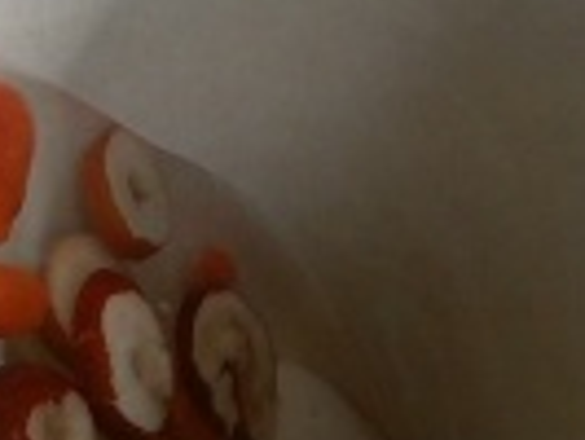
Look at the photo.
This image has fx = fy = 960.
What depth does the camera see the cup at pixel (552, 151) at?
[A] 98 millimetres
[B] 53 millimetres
A

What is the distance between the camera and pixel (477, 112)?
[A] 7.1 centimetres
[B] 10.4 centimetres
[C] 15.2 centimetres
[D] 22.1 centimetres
B

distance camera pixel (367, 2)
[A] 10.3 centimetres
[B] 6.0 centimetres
A

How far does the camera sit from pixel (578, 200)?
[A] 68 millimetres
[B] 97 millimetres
B

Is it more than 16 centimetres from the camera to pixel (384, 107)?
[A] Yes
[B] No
B

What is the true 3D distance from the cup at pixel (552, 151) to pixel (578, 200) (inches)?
0.2 inches

